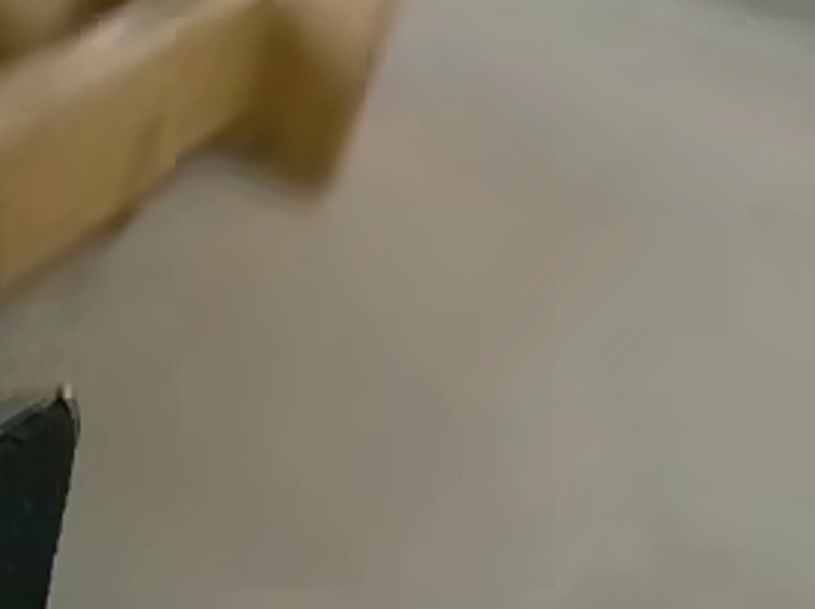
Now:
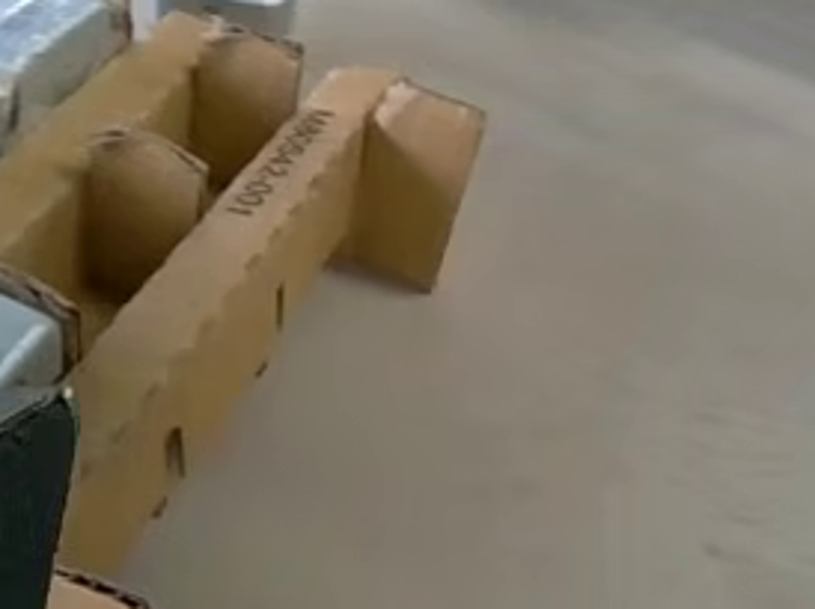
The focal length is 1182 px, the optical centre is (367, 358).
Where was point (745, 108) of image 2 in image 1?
[698, 89]
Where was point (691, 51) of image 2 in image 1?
[652, 33]
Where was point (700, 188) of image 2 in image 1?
[636, 151]
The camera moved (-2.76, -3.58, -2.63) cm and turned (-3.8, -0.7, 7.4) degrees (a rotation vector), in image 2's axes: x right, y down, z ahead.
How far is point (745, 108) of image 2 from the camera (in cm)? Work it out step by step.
Match in image 1: (698, 89)
Lens distortion: small
Corrected for the turn = (698, 89) rotated by (3.8, 0.7, -7.4) degrees = (677, -38)
Disparity in y = -38 - 108 = -146 px
Pixels from centre = -38 - 358 = -396 px
Depth = (focal length · move down - pixels from centre · move ahead) / disparity = (1182 · (-3.58) - (-396) · (-2.63)) / (-146) = (-4231.56 - 1041.48) / (-146) = -5273.04 / (-146) = 36.1 cm
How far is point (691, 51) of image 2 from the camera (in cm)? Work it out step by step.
Match in image 1: (652, 33)
Lens distortion: small
Corrected for the turn = (652, 33) rotated by (3.8, 0.7, -7.4) degrees = (623, -90)
Disparity in y = -90 - 51 = -141 px
Pixels from centre = -90 - 358 = -448 px
Depth = (focal length · move down - pixels from centre · move ahead) / disparity = (1182 · (-3.58) - (-448) · (-2.63)) / (-141) = (-4231.56 - 1178.24) / (-141) = -5409.8 / (-141) = 38.4 cm
